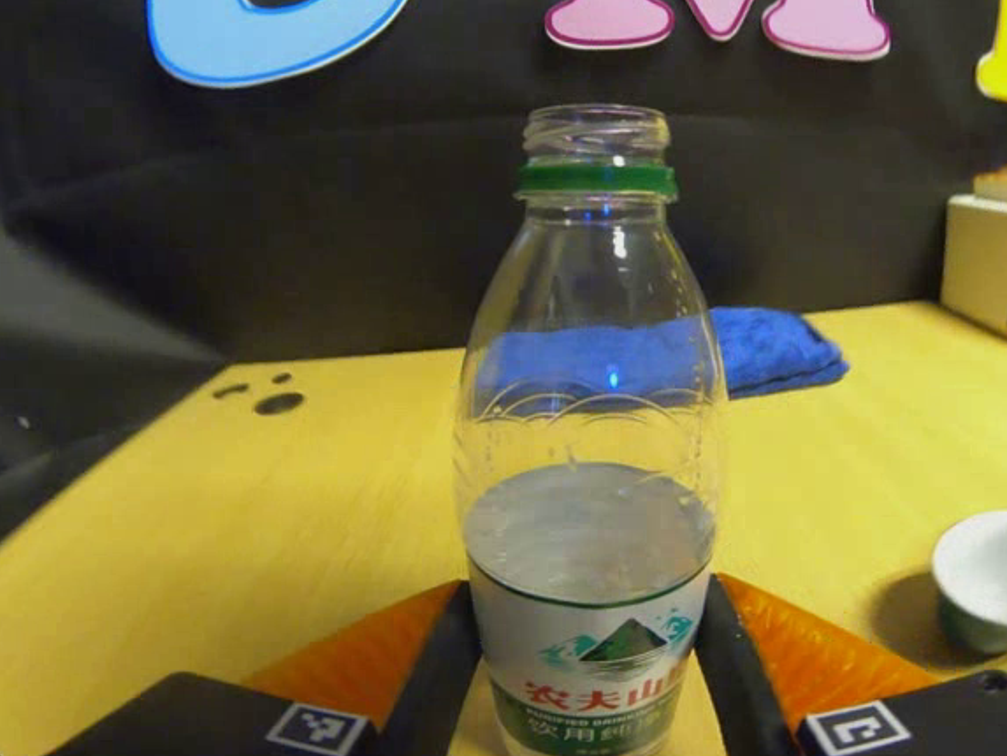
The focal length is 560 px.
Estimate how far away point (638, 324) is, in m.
0.10
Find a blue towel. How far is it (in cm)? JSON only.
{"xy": [781, 359], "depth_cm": 46.9}
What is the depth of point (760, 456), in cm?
37.6
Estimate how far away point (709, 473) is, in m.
0.10
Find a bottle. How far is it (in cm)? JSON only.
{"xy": [594, 364], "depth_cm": 9.5}
